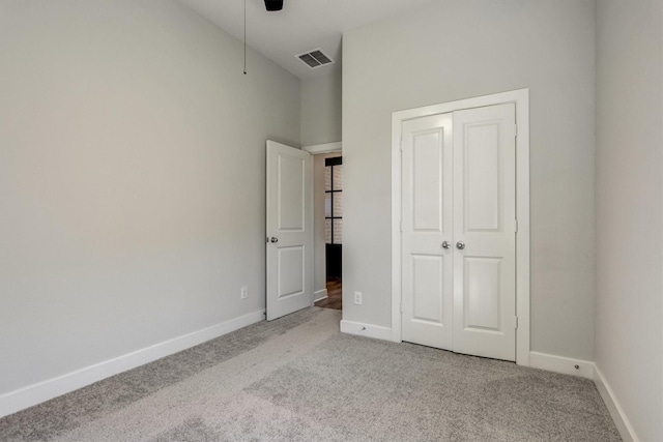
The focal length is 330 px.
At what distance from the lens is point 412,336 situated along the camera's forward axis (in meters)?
2.91

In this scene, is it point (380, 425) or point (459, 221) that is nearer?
point (380, 425)

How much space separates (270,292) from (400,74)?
2.58 metres

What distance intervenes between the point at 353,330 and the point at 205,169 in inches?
82.0

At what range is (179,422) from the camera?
1761mm

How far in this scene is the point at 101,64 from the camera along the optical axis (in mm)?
2312

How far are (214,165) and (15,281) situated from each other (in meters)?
1.70

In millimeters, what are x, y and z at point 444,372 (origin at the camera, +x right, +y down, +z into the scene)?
(811, 1082, 2359)

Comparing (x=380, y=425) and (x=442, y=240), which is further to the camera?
(x=442, y=240)

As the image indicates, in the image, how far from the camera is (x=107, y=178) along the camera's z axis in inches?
92.0

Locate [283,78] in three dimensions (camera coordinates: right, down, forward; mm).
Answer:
(-593, -1760, 4062)

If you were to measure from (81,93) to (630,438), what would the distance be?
3.64m

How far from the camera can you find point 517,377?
2271 millimetres

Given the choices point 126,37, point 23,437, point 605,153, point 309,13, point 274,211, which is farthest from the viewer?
point 274,211

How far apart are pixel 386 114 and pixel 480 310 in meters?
1.87

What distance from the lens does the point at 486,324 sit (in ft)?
8.53

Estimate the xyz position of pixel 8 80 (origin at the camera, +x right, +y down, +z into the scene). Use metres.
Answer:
(-1.85, -0.81, 1.89)

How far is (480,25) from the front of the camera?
2643 mm

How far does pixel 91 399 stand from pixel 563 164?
11.4 ft

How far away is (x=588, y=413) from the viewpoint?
1.83 metres

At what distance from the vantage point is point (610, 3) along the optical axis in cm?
194

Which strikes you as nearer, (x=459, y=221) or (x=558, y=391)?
(x=558, y=391)

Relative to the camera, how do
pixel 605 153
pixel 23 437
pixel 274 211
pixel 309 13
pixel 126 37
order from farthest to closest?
1. pixel 274 211
2. pixel 309 13
3. pixel 126 37
4. pixel 605 153
5. pixel 23 437
